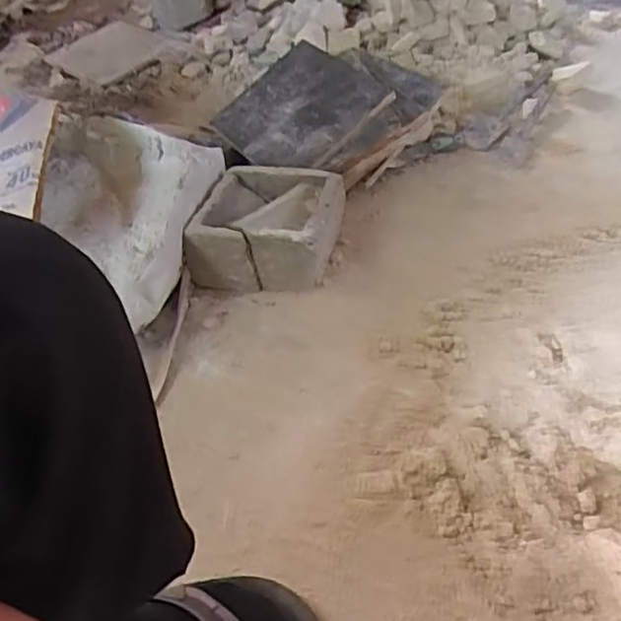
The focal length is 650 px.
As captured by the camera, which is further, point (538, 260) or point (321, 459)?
point (538, 260)

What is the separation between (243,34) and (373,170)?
0.48m

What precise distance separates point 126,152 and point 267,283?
0.32m

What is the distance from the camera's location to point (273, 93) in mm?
1113

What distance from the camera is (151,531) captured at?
0.41 m

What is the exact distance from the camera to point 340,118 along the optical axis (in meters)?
1.05

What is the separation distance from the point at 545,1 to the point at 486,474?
5.140 feet

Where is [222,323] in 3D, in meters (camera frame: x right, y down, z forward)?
(-0.123, 0.019, 0.899)

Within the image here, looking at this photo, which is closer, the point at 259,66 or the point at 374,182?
the point at 374,182

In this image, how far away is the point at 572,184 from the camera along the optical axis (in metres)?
1.10

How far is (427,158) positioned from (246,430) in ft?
2.18

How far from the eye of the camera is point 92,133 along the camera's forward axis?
103.3 centimetres

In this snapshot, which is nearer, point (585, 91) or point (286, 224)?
point (286, 224)

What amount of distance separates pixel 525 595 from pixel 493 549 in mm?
51

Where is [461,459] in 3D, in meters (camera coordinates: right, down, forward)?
(0.166, 0.164, 0.710)

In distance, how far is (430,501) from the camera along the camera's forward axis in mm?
695

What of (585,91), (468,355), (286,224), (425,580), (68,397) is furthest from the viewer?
(585,91)

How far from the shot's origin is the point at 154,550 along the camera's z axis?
42.9 cm

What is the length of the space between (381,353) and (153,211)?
0.38 metres

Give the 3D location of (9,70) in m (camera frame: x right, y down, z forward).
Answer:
(-0.627, -0.500, 1.346)

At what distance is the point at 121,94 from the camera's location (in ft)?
4.31

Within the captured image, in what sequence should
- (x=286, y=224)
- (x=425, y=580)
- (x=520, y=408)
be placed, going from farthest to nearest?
(x=286, y=224) > (x=520, y=408) > (x=425, y=580)

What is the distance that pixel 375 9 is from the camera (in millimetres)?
1386
